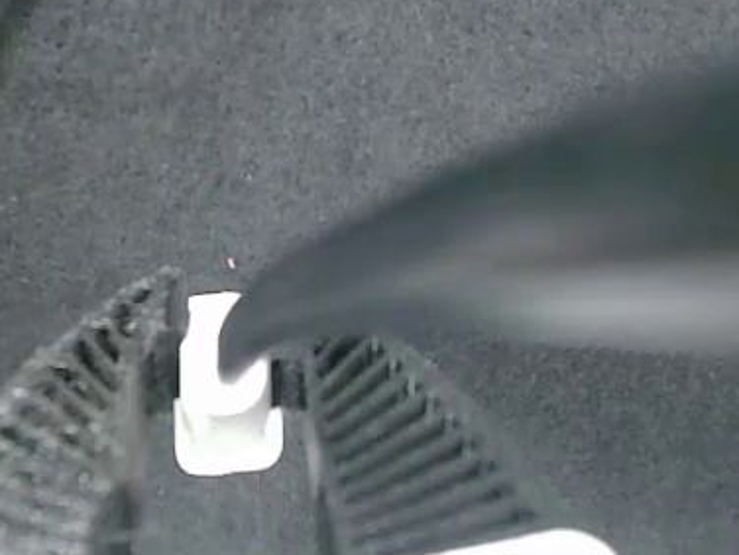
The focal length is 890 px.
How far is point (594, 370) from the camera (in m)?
0.160
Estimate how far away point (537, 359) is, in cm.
16.1
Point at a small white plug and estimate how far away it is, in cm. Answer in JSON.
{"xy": [223, 410], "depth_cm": 11.7}
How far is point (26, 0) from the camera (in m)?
0.172
